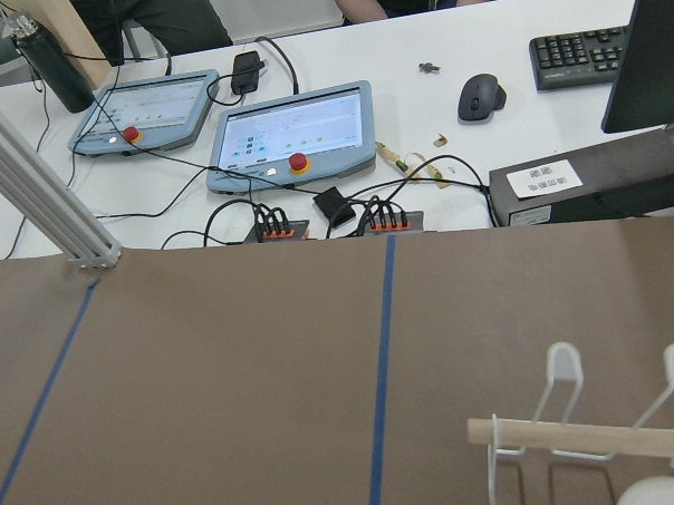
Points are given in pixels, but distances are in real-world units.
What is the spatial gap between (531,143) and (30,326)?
759mm

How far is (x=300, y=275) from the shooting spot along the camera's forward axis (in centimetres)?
61.4

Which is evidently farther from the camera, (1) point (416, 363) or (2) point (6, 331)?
(2) point (6, 331)

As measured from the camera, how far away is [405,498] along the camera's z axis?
443 mm

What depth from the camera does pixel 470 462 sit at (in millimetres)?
448

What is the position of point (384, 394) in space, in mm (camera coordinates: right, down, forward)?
(46, 138, 504)

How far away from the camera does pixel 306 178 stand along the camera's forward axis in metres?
0.82

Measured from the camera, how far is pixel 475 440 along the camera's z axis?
294 millimetres

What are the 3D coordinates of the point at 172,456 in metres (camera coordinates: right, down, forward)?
(-0.165, 0.204, 0.517)

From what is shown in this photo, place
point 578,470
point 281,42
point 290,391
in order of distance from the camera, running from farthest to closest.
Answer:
point 281,42 → point 290,391 → point 578,470

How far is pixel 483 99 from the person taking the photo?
0.84 metres

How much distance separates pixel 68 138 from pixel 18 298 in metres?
0.55

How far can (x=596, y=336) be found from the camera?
0.49m

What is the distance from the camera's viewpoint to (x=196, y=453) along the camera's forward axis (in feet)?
1.68

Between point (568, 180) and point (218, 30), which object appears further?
point (218, 30)

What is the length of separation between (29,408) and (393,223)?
0.50 metres

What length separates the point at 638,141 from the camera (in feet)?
2.17

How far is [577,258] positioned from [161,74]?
3.323ft

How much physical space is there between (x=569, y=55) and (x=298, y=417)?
752mm

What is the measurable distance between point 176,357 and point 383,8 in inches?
49.58

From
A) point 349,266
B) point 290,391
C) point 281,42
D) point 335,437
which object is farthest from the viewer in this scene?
point 281,42

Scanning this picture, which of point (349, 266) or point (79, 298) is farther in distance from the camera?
point (79, 298)

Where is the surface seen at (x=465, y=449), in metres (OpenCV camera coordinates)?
(0.113, 0.173, 0.455)
